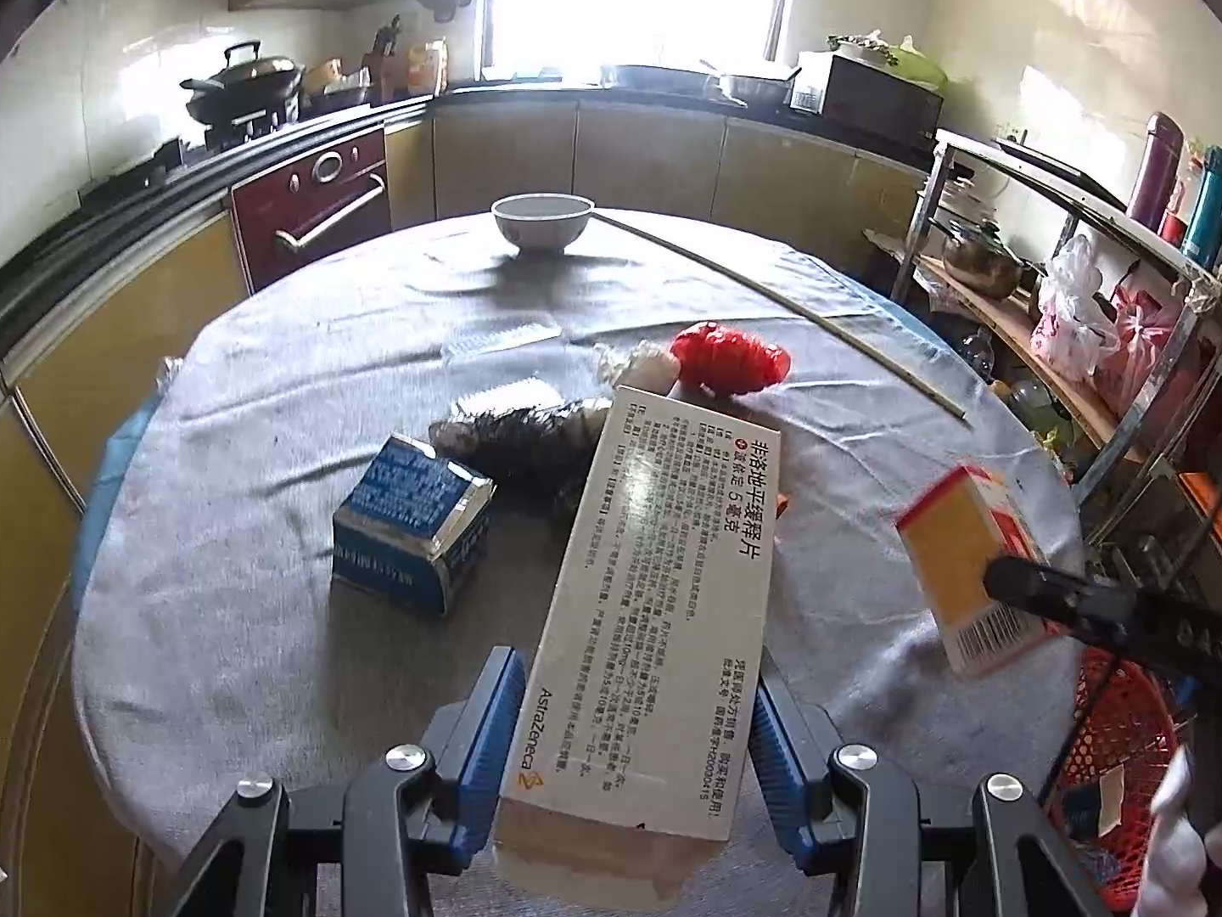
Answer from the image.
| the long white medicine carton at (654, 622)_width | 4.4 centimeters. |
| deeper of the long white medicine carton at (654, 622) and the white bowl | The white bowl. |
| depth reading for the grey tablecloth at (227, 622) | 22.0 centimeters. |
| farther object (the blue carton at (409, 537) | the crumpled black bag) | The crumpled black bag. |
